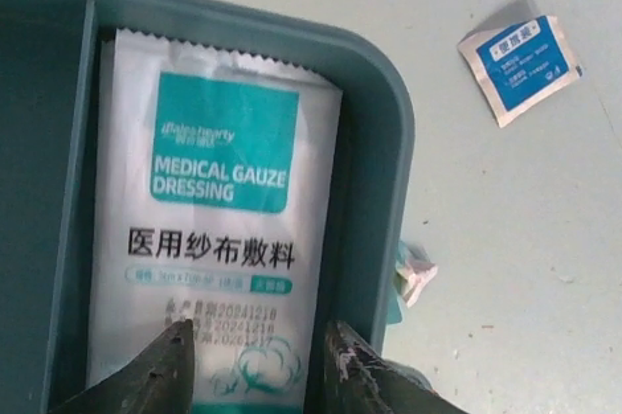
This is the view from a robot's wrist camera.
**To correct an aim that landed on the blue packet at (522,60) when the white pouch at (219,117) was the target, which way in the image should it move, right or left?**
Left.

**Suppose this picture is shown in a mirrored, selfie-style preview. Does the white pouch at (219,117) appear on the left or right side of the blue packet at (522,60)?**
Right.

